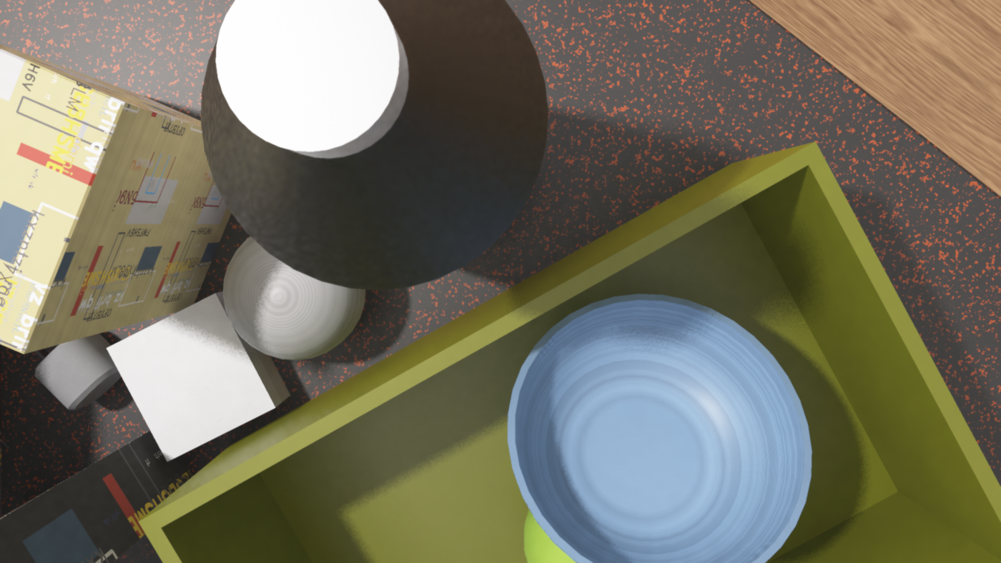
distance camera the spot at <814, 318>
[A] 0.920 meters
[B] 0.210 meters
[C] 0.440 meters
[C] 0.440 meters
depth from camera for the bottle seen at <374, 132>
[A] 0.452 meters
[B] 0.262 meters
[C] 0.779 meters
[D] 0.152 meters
[D] 0.152 meters
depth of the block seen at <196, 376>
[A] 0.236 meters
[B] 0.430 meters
[B] 0.430 meters
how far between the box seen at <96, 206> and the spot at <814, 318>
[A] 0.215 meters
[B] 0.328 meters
[B] 0.328 meters
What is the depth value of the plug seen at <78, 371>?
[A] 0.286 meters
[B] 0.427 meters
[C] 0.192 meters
[B] 0.427 meters
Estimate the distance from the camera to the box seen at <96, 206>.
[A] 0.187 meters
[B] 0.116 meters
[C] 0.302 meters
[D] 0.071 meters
[C] 0.302 meters
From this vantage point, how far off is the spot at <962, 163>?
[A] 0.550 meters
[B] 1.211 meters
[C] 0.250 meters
[B] 1.211 meters
